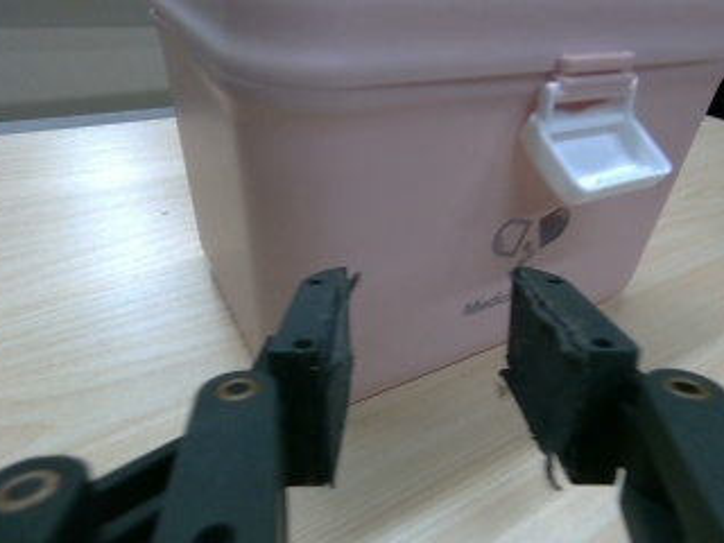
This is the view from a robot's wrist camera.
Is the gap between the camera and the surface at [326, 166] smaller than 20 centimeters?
Yes
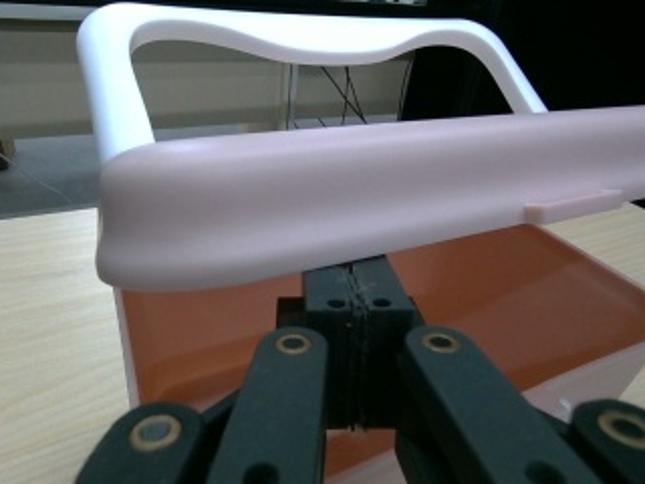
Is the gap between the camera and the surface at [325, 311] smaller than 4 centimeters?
No
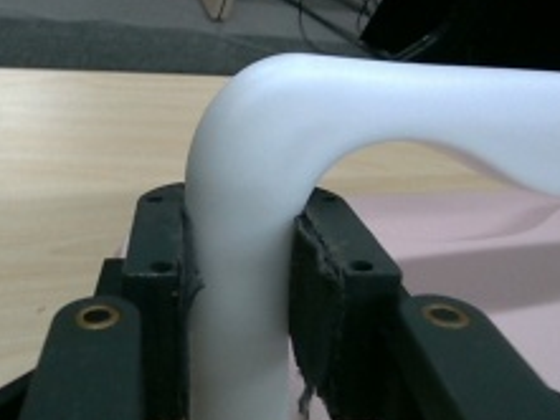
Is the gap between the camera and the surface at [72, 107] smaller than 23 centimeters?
No
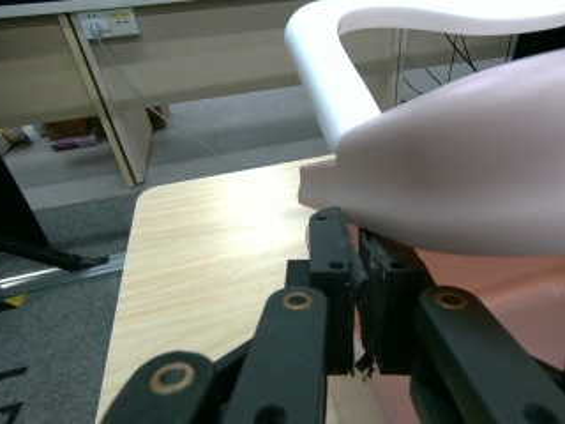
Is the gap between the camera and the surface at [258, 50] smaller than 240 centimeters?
Yes
